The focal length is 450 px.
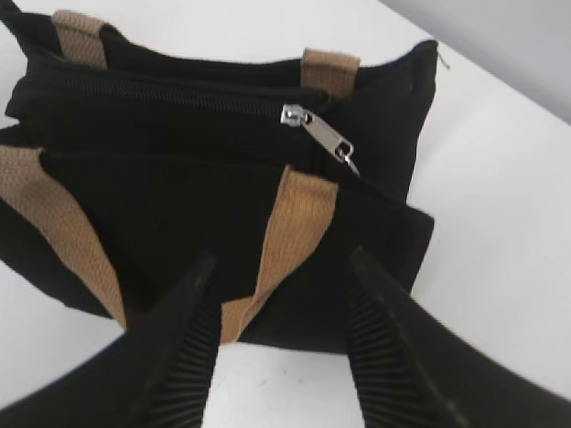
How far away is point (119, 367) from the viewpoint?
0.236ft

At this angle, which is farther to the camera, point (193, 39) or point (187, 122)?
point (193, 39)

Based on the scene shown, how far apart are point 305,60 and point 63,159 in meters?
0.11

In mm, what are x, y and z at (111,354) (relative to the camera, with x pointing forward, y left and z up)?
(76, 29, -23)

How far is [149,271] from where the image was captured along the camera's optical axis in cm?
24.6

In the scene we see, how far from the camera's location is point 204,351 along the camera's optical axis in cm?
10.1

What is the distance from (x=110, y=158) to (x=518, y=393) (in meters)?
0.17

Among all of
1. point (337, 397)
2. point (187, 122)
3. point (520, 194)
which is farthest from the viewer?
point (520, 194)

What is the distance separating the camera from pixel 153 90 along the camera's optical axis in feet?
0.61

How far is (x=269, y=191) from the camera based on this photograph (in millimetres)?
190

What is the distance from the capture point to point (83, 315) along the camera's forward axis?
0.35 meters

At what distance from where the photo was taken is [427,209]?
0.37 meters

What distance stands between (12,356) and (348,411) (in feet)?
0.81

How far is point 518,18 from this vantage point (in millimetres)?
383

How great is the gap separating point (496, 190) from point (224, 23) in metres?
0.30

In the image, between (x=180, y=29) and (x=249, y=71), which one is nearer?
(x=249, y=71)

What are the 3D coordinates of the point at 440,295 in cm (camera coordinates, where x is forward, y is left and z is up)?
(34.6, -11.8, -6.2)

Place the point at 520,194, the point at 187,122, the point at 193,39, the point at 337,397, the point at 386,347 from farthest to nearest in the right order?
the point at 193,39 > the point at 520,194 > the point at 337,397 > the point at 187,122 > the point at 386,347

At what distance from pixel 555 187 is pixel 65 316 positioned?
1.335 ft

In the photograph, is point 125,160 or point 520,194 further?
point 520,194

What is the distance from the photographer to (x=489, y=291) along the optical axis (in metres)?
0.35

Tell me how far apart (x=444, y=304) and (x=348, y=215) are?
0.638 ft

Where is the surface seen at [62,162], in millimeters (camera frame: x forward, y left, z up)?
(190, 94, 22)
